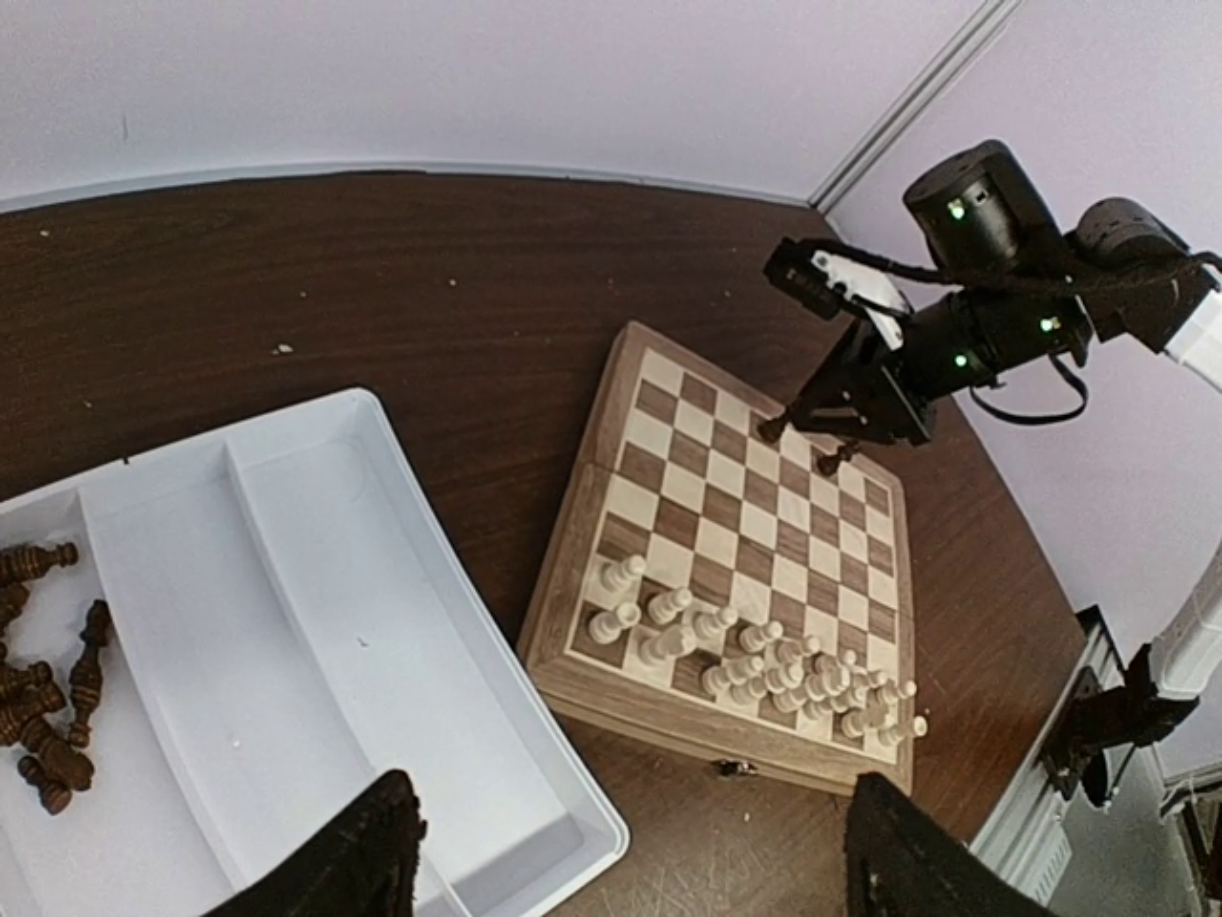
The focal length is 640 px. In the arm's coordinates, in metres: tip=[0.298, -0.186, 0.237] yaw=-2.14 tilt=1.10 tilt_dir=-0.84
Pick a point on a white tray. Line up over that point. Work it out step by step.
White tray: at (325, 631)
Going straight down, the gripper lands at: (414, 835)
Offset right in the picture: about -0.057 m
Offset up in the picture: about 0.092 m
Picture right, in the arm's axes = (cos(yaw), sin(yaw)) = (cos(-2.14), sin(-2.14)) = (-0.539, -0.842)
Picture up, in the arm's axes = (-sin(yaw), cos(yaw)) = (0.842, -0.539)
Move = offset right * picture right + offset up * picture up = -0.057 * (-0.539, -0.842) + 0.092 * (0.842, -0.539) = (0.108, -0.002) m
New position = tip + move = (0.298, -0.186) + (0.108, -0.002) = (0.406, -0.188) m
Length of the move = sqrt(0.108^2 + (-0.002)^2) = 0.108 m
Lined up already (within 0.02 m)? 0.108 >= 0.02, so no
